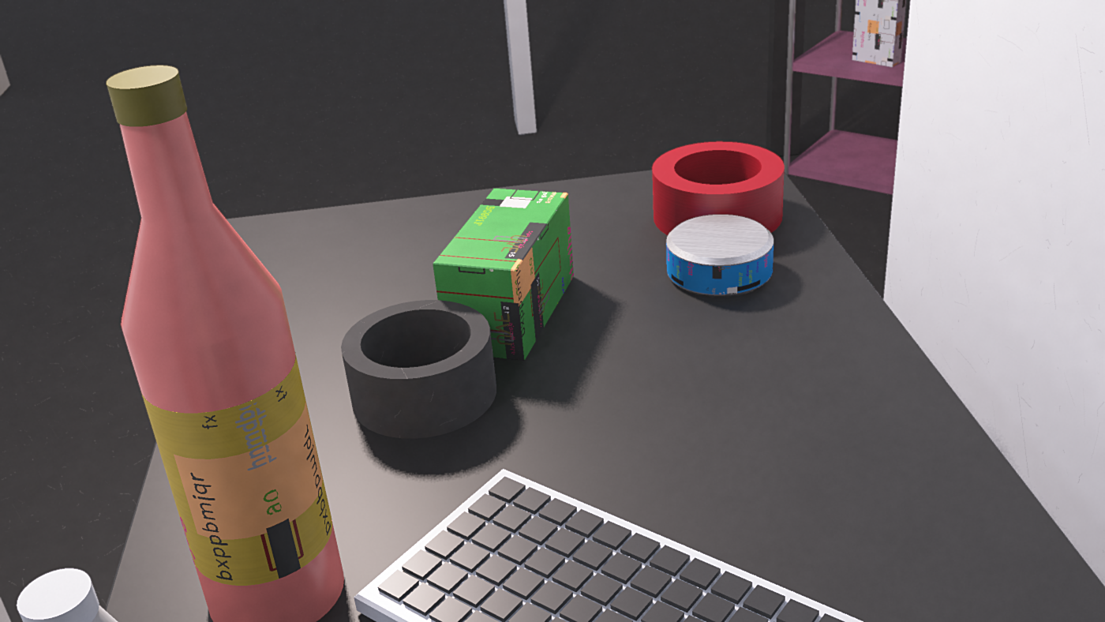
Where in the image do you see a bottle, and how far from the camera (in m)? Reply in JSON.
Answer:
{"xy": [220, 379], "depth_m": 0.525}

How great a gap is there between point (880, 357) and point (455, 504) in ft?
1.06

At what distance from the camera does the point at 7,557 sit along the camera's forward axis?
1.61 meters

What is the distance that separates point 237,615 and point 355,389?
0.20 metres

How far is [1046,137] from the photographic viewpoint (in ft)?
2.81

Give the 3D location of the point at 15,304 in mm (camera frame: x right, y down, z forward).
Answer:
(-1084, -14, 2278)

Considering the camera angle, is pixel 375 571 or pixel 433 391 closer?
pixel 375 571

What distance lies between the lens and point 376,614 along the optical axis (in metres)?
0.61

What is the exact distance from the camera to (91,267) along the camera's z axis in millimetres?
2396

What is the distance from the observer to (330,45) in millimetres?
3685

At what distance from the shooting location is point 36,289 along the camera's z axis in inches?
91.69

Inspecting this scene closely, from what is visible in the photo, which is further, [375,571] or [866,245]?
[866,245]

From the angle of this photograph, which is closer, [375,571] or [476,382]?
[375,571]

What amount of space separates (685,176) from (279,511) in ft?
1.86

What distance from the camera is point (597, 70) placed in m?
3.28

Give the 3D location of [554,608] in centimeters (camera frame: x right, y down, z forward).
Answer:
(0.1, 15.5, 58.9)

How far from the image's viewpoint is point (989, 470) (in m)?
0.69

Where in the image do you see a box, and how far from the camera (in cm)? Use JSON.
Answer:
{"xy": [511, 265], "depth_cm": 79.5}

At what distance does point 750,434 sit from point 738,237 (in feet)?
0.71
